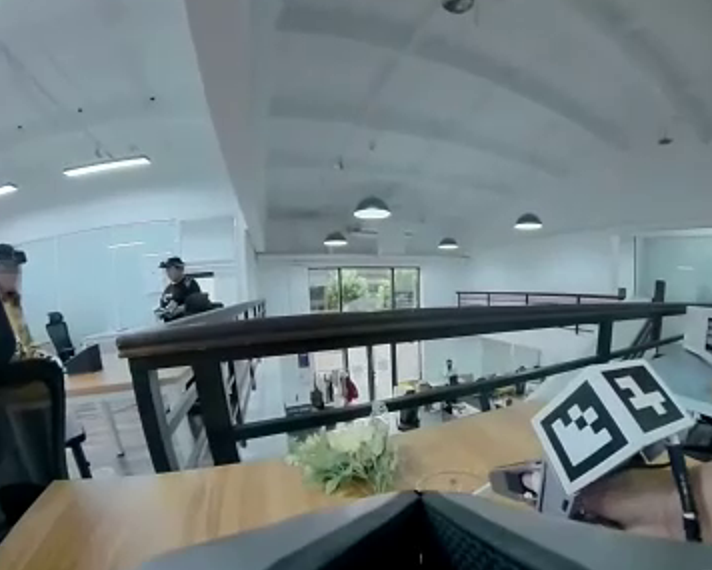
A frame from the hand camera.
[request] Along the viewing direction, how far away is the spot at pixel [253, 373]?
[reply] Close to 318 centimetres.
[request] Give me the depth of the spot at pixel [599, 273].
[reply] Around 498 centimetres.
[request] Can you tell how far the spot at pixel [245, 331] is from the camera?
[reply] 65 centimetres, roughly.
